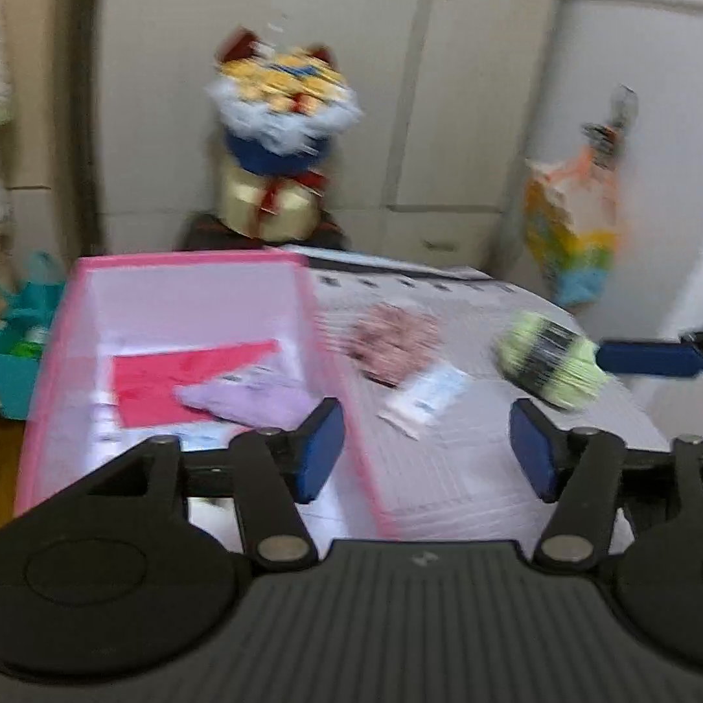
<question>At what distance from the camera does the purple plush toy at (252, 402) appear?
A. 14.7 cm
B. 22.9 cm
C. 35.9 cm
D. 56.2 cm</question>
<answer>C. 35.9 cm</answer>
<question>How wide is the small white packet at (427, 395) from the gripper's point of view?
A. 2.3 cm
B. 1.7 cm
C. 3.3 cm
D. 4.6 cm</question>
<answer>D. 4.6 cm</answer>
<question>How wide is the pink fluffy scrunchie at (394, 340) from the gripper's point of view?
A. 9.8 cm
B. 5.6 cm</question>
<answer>A. 9.8 cm</answer>
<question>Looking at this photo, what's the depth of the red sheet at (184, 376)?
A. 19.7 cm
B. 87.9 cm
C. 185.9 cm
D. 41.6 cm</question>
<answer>D. 41.6 cm</answer>
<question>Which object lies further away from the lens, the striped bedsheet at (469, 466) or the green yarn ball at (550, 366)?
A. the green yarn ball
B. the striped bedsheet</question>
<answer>A. the green yarn ball</answer>
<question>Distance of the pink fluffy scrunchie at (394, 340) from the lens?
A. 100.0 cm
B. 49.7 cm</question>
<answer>B. 49.7 cm</answer>
